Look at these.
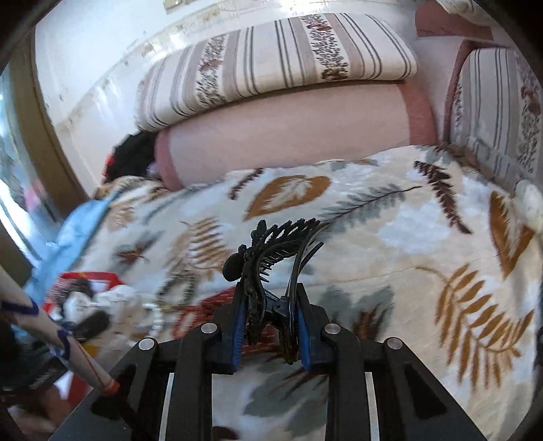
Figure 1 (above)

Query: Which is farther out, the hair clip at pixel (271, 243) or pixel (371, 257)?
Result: pixel (371, 257)
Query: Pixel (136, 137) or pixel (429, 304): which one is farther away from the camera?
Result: pixel (136, 137)
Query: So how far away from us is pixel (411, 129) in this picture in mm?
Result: about 365 millimetres
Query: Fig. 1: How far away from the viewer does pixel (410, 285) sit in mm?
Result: about 174 millimetres
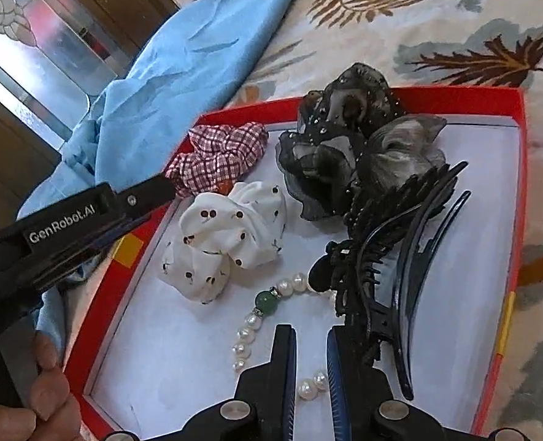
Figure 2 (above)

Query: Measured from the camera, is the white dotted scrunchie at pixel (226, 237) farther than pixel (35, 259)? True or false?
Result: true
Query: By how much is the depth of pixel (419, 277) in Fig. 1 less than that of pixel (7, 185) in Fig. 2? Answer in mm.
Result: 631 millimetres
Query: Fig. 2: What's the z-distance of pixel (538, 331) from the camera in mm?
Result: about 129 millimetres
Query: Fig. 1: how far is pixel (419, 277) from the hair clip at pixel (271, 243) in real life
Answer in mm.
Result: about 169 millimetres
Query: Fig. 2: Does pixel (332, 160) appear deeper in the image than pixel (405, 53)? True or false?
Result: false
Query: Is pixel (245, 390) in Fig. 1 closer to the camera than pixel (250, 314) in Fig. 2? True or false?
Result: true
